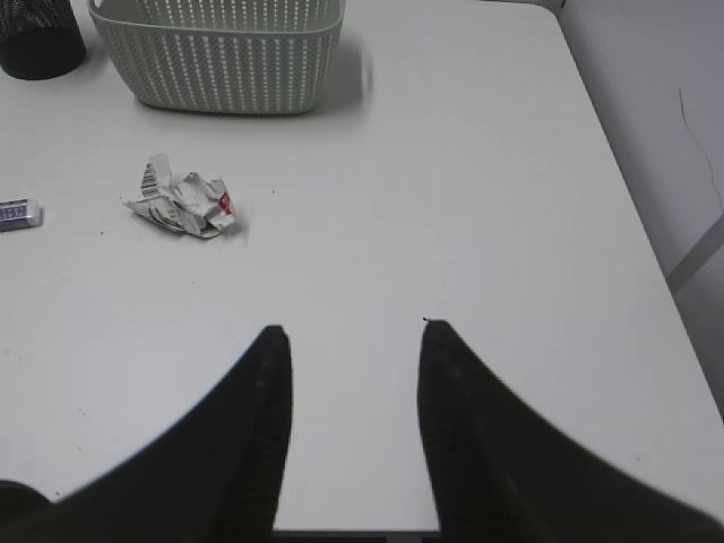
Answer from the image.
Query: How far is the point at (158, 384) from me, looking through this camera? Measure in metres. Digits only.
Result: 0.346
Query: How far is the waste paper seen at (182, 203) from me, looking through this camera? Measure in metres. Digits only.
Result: 0.411
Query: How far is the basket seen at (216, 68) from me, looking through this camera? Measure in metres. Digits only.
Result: 0.456
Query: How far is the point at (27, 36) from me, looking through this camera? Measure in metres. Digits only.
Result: 0.493
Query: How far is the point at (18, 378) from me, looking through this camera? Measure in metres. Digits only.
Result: 0.342
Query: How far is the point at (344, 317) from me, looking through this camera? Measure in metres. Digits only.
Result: 0.383
